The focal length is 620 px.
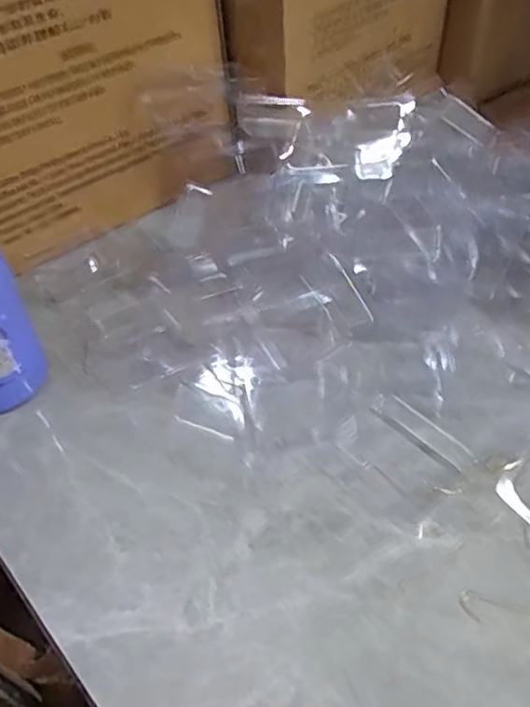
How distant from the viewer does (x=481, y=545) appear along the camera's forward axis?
1.216ft

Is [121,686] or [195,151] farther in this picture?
[195,151]

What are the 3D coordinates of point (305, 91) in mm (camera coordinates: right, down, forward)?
(38, -252, 588)

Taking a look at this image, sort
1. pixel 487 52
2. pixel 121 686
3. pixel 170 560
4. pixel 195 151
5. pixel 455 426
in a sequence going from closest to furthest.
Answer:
1. pixel 121 686
2. pixel 170 560
3. pixel 455 426
4. pixel 195 151
5. pixel 487 52

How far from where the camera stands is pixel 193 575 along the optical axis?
1.219ft

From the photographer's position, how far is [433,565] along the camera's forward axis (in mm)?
364

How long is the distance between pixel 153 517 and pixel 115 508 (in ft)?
0.088

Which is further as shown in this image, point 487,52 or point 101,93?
point 487,52

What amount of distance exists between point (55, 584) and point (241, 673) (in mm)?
123

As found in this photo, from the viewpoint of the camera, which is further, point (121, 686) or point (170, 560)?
point (170, 560)

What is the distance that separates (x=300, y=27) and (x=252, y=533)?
0.436 metres

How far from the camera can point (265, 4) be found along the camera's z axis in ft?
1.760

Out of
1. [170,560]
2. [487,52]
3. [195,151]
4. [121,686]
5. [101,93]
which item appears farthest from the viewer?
[487,52]

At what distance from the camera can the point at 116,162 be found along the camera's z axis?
0.586m

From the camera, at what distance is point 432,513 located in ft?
1.265

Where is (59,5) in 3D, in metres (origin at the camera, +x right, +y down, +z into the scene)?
(-0.159, -0.270, 0.471)

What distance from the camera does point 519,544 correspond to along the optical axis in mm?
369

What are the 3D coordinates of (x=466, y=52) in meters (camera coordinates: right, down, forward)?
(0.240, -0.360, 0.731)

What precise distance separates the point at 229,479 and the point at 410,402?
0.138 m

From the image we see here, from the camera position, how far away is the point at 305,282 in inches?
19.44

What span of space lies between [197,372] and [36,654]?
1.223 ft

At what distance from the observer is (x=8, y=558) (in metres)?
0.387

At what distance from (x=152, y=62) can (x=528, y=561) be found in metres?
0.489
